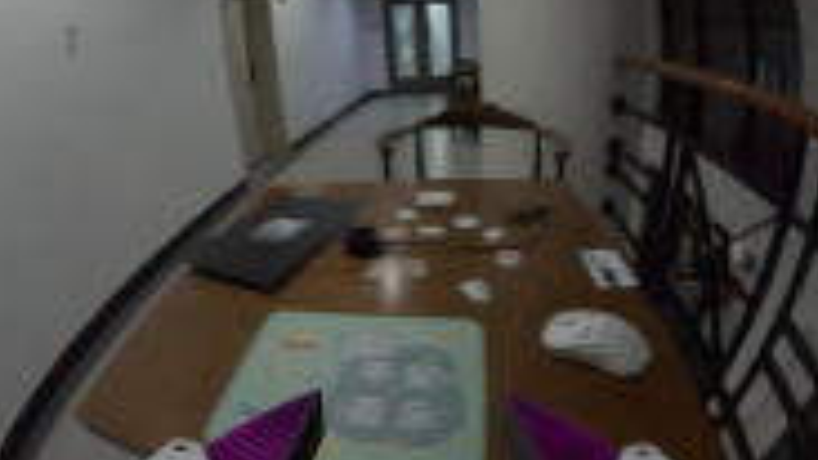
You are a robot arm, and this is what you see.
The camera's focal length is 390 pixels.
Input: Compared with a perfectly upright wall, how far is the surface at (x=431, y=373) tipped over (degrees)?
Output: 89 deg
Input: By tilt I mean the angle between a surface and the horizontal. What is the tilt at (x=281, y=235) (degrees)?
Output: 1 deg
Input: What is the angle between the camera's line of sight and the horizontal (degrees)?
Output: 27 deg
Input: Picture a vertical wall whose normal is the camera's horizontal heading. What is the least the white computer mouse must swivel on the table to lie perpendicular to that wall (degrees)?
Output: 57 deg
